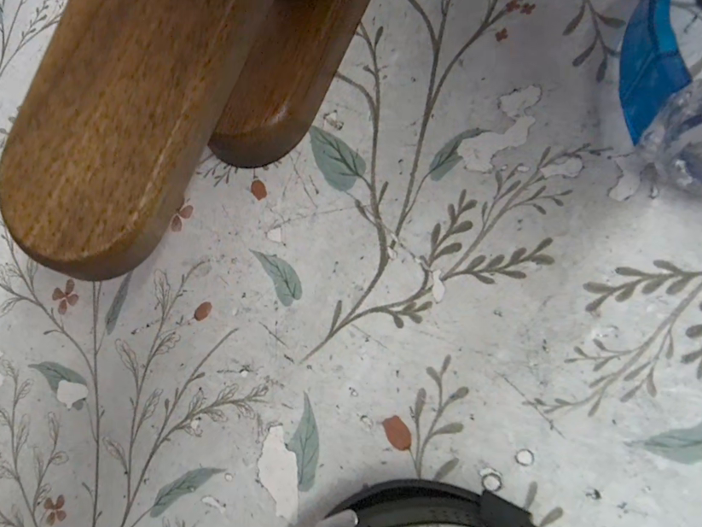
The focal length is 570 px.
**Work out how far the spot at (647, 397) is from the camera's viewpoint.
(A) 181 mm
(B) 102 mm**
(A) 181 mm

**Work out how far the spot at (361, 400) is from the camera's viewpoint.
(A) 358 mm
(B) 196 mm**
(B) 196 mm

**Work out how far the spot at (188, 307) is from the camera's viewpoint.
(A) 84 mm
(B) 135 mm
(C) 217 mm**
(C) 217 mm

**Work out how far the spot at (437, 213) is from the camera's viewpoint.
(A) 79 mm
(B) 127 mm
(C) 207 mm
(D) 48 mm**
(C) 207 mm

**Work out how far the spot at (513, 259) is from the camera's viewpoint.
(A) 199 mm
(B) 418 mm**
(A) 199 mm

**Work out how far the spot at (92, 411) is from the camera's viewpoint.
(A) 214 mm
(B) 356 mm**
(A) 214 mm

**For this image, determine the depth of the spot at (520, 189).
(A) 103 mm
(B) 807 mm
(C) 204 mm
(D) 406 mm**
(C) 204 mm

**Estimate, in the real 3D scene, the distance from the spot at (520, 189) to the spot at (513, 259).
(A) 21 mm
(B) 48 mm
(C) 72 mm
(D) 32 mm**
(A) 21 mm

